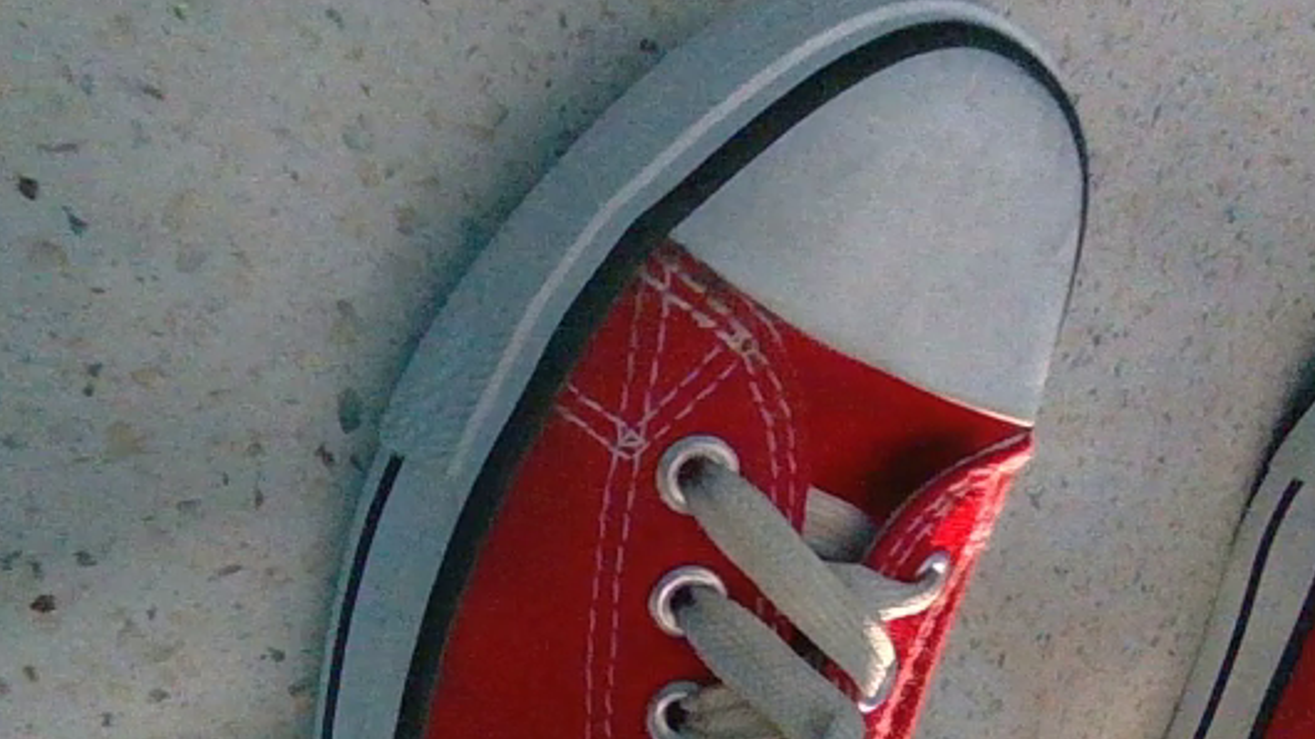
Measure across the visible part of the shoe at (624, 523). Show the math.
True span ~ 8.2 cm
Edge pixels: (381, 455), (952, 615)
Span in the image = sqrt((952 - 381)**2 + (615 - 455)**2) = 593 px
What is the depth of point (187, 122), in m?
0.11
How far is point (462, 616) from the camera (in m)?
0.11
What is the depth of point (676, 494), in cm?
11.2
